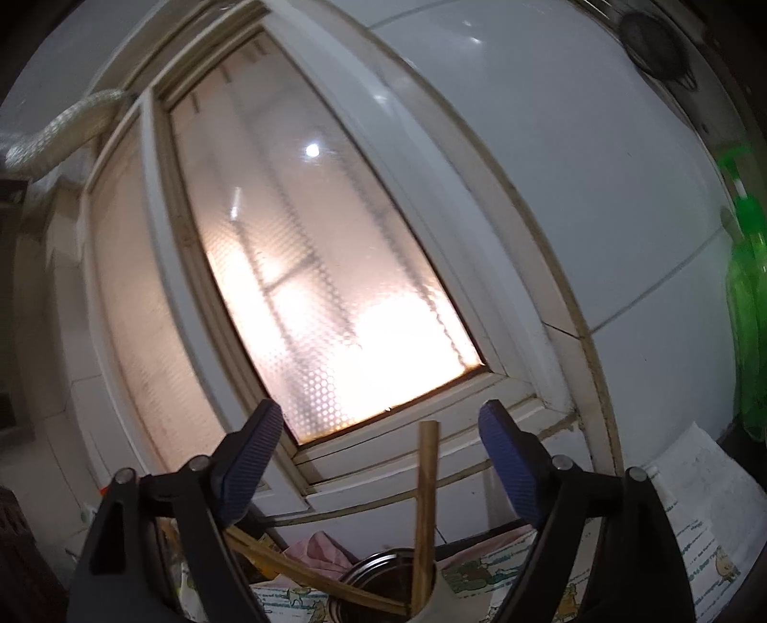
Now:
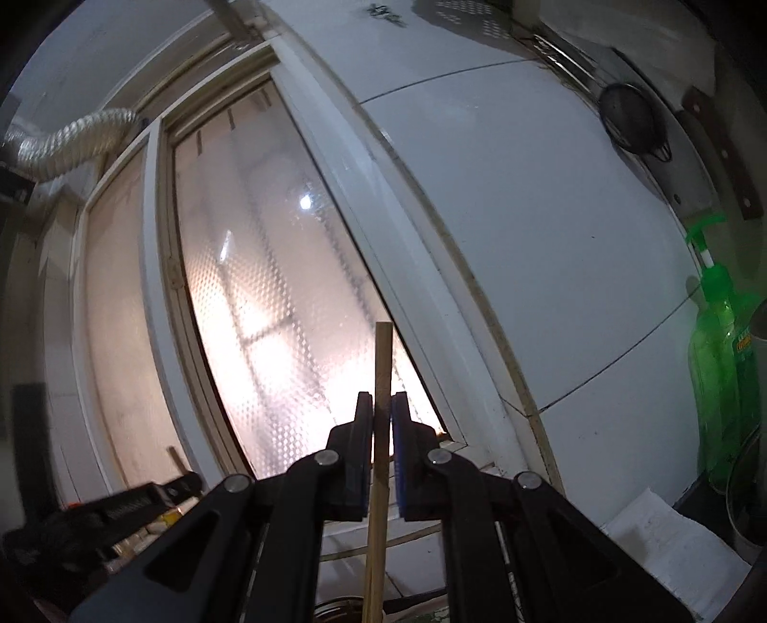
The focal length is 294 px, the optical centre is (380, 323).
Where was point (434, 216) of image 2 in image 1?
[463, 127]
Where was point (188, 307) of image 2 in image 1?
[203, 261]
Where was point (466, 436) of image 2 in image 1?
[506, 367]
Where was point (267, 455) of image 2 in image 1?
[300, 403]
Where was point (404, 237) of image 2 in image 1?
[428, 158]
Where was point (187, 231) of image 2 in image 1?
[194, 187]
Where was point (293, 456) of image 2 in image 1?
[326, 401]
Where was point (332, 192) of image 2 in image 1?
[344, 125]
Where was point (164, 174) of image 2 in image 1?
[163, 138]
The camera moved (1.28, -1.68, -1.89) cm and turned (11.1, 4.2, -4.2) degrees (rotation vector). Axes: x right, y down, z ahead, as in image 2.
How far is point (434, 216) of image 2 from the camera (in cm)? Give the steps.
Same point in image 1: (463, 127)
Lens distortion: too large to triangulate
Depth ≈ 21.8 cm
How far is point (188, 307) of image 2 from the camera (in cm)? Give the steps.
Same point in image 1: (203, 261)
Lens distortion: too large to triangulate
Depth ≈ 44.8 cm
